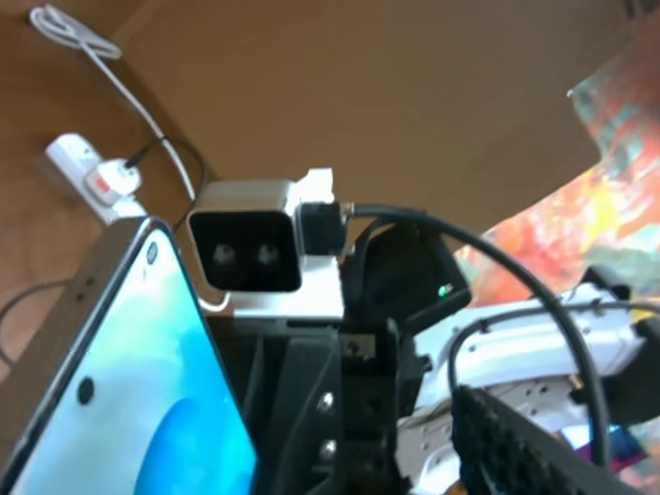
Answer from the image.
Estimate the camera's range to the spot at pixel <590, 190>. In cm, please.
251.2 centimetres
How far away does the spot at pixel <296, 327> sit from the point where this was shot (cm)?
18.0 centimetres
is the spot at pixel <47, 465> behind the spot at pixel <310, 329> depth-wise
no
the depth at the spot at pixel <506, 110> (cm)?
86.2 centimetres
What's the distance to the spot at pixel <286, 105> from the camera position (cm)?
87.9 centimetres
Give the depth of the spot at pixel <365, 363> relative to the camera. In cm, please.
20.3 centimetres
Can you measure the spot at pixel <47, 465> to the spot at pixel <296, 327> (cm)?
12.1 centimetres
